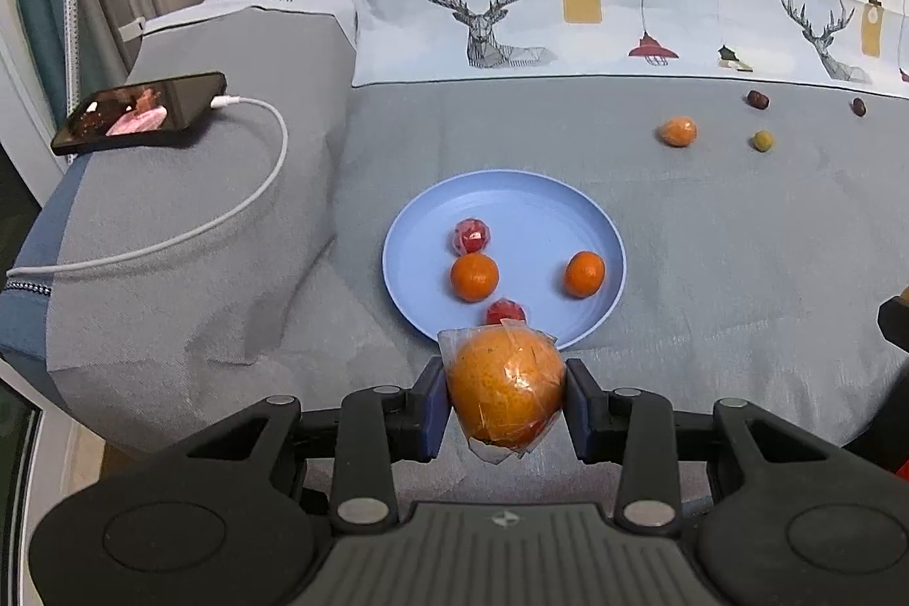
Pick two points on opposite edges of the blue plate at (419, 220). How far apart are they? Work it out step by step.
Physical size ≈ 20.2 cm
Edge pixels: (383, 248), (628, 266)
Apparent size = √((628 - 383)² + (266 - 248)²) = 246 px
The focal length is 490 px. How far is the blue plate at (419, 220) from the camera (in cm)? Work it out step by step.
Depth = focal length × physical size / apparent size = 490 × 20.2 / 246 = 40.2 cm
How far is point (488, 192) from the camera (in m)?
0.46
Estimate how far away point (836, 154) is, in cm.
53.8
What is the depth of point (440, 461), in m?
0.30
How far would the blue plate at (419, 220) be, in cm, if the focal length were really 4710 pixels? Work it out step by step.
Depth = focal length × physical size / apparent size = 4710 × 20.2 / 246 = 386.8 cm
